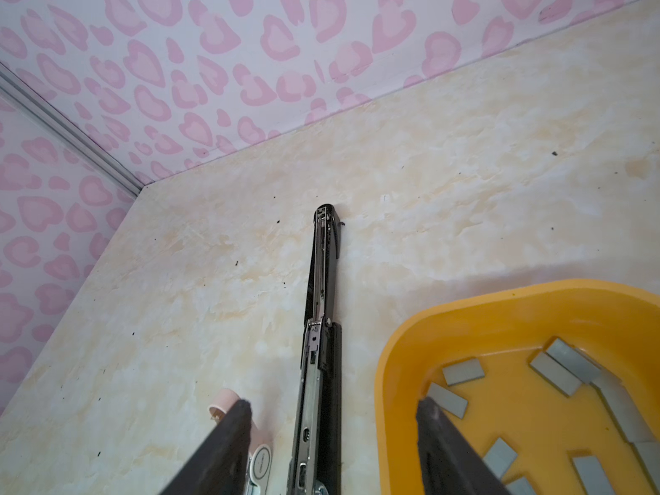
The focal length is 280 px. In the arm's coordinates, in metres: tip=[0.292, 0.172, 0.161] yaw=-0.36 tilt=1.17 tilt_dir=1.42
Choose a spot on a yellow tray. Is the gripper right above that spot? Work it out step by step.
Yellow tray: at (497, 314)
Where the gripper would land: (405, 444)
Offset right in the picture ≈ 0.072 m
Offset up in the picture ≈ 0.064 m
Picture right, in the arm's axes = (cos(yaw), sin(yaw)) = (cos(-0.36), sin(-0.36)) = (0.936, -0.352)
Picture up, in the arm's axes = (-sin(yaw), cos(yaw)) = (0.352, 0.936)
Move = offset right × picture right + offset up × picture up = 0.072 × (0.936, -0.352) + 0.064 × (0.352, 0.936) = (0.090, 0.035) m
Target = tip + move = (0.292, 0.172) + (0.090, 0.035) = (0.382, 0.207) m
Distance to move = √(0.090² + 0.035²) = 0.097 m
Lined up (within 0.02 m)? 0.097 ≥ 0.02, so no
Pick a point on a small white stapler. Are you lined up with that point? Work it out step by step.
Small white stapler: at (258, 463)
Where the gripper would land: (405, 444)
Offset right in the picture ≈ -0.131 m
Offset up in the picture ≈ -0.003 m
Picture right, in the arm's axes = (cos(yaw), sin(yaw)) = (cos(-0.36), sin(-0.36)) = (0.936, -0.352)
Picture up, in the arm's axes = (-sin(yaw), cos(yaw)) = (0.352, 0.936)
Move = offset right × picture right + offset up × picture up = -0.131 × (0.936, -0.352) + (-0.003) × (0.352, 0.936) = (-0.124, 0.043) m
Target = tip + move = (0.292, 0.172) + (-0.124, 0.043) = (0.168, 0.215) m
Distance to move = √((-0.124)² + 0.043²) = 0.131 m
Lined up (within 0.02 m)? 0.131 ≥ 0.02, so no
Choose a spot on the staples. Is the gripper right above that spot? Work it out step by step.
Staples: at (555, 374)
Where the gripper would land: (405, 444)
Offset right in the picture ≈ 0.097 m
Offset up in the picture ≈ 0.034 m
Picture right, in the arm's axes = (cos(yaw), sin(yaw)) = (cos(-0.36), sin(-0.36)) = (0.936, -0.352)
Picture up, in the arm's axes = (-sin(yaw), cos(yaw)) = (0.352, 0.936)
Move = offset right × picture right + offset up × picture up = 0.097 × (0.936, -0.352) + 0.034 × (0.352, 0.936) = (0.103, -0.002) m
Target = tip + move = (0.292, 0.172) + (0.103, -0.002) = (0.395, 0.170) m
Distance to move = √(0.103² + (-0.002)²) = 0.103 m
Lined up (within 0.02 m)? 0.103 ≥ 0.02, so no
